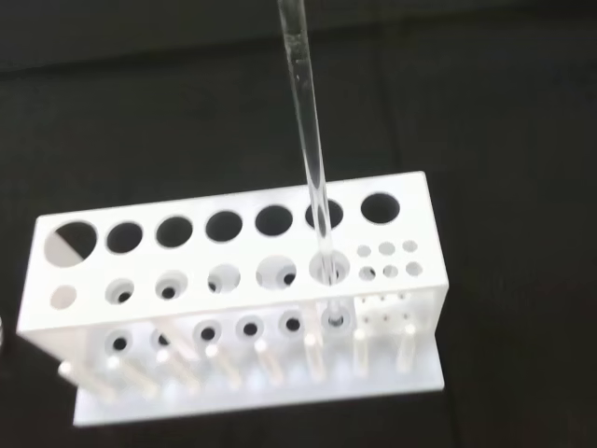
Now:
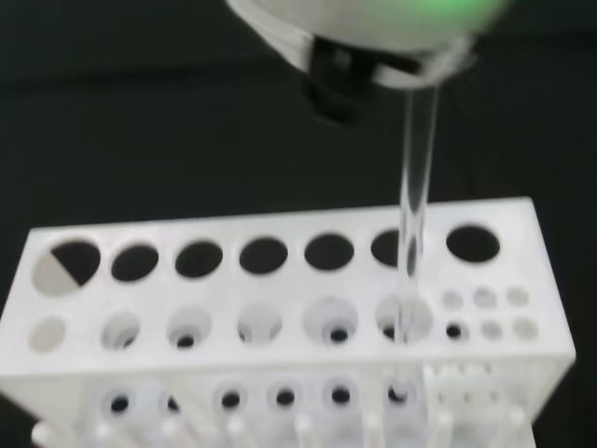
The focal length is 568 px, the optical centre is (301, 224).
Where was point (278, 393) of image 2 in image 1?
[244, 326]
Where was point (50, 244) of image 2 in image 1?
[55, 226]
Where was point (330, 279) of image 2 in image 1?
[276, 241]
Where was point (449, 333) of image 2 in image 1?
[361, 275]
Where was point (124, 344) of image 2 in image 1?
[123, 299]
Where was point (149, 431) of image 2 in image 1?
[146, 362]
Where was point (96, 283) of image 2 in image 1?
[96, 254]
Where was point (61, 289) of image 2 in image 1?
[68, 261]
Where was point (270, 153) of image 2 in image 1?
[226, 128]
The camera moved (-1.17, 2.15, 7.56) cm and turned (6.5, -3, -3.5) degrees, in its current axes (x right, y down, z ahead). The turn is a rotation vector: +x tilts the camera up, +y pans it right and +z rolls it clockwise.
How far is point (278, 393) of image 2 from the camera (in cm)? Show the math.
Match in image 1: (244, 326)
Lens distortion: small
With the camera's turn undone = (244, 326) rotated by (-6.5, 3, 3.5) degrees = (265, 391)
Shift in x = 265 − 278 = -13 px
Pixels from centre = 265 − 301 = -36 px
Depth = (focal length × move right − pixels from centre × move ahead) / shift = (568 × (-1.17) − (-36) × 7.56) / (-13) = (-664.56 − (-272.16)) / (-13) = -392.4 / (-13) = 30.2 cm
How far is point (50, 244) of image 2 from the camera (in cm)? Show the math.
Match in image 1: (55, 226)
Lens distortion: small
With the camera's turn undone = (55, 226) rotated by (-6.5, 3, 3.5) degrees = (87, 276)
Shift in x = 87 − 50 = 37 px
Pixels from centre = 87 − 301 = -214 px
Depth = (focal length × move right − pixels from centre × move ahead) / shift = (568 × (-1.17) − (-214) × 7.56) / 37 = (-664.56 − (-1617.84)) / 37 = 953.28 / 37 = 25.8 cm
